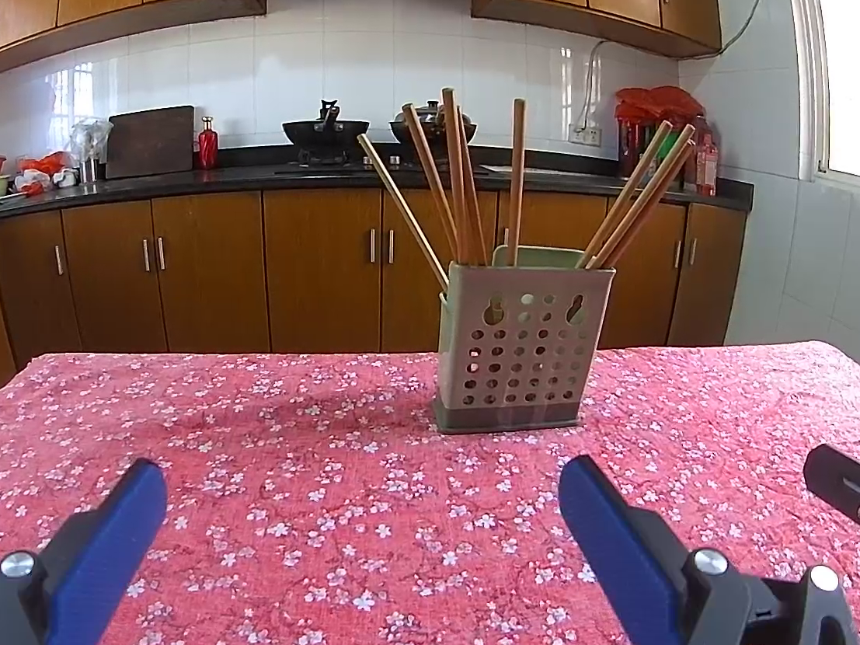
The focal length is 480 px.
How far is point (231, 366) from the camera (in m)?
0.482
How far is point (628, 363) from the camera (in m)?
0.494
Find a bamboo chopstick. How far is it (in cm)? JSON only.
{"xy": [382, 173], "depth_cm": 37.5}
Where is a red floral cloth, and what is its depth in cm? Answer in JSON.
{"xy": [365, 615], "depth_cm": 21.6}
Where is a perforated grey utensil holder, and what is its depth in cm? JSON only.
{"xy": [520, 331], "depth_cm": 34.9}
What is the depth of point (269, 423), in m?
0.385
